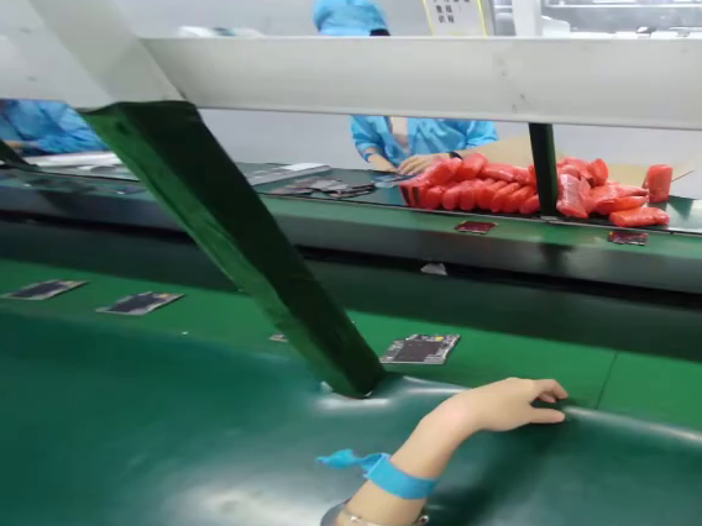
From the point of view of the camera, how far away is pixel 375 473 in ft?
1.14

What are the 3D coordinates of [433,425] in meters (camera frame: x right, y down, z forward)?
(0.051, 0.178, 0.342)

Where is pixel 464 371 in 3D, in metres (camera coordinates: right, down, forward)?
(0.122, 0.195, 0.546)

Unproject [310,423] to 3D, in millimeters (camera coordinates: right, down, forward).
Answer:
(-50, 254, 569)

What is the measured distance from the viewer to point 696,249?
1.972 feet

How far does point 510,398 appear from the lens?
347 millimetres

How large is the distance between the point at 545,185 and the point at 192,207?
0.68 meters

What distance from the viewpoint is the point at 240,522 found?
47.7cm

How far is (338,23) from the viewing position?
51.20 inches

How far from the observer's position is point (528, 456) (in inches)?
14.78

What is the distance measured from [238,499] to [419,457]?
25.2 cm

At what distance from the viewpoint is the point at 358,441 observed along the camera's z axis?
1.700ft

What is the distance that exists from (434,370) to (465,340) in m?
0.08

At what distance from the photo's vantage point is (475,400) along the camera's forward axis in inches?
13.44

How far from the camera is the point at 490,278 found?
0.75 m
